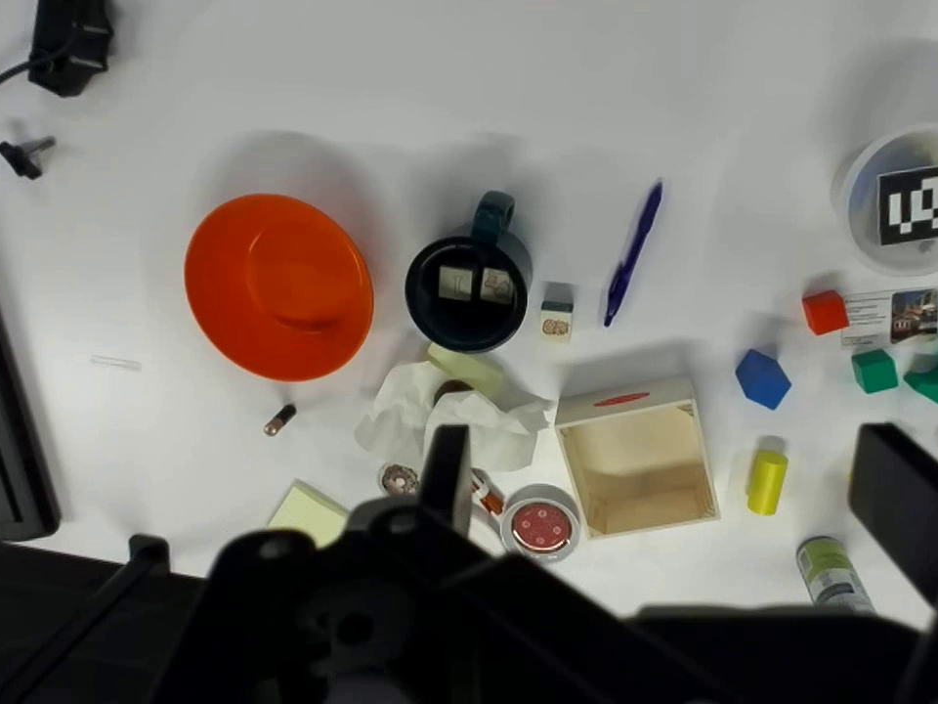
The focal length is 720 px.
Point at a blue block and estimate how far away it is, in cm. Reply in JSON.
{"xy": [763, 378], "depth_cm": 63.8}
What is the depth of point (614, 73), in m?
0.610
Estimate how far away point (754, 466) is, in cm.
73.0
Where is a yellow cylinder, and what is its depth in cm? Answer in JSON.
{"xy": [767, 482], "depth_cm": 71.0}
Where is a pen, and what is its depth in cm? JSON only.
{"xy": [636, 246], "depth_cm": 65.9}
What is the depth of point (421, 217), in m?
0.678
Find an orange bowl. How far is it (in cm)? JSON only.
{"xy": [277, 286], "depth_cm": 71.0}
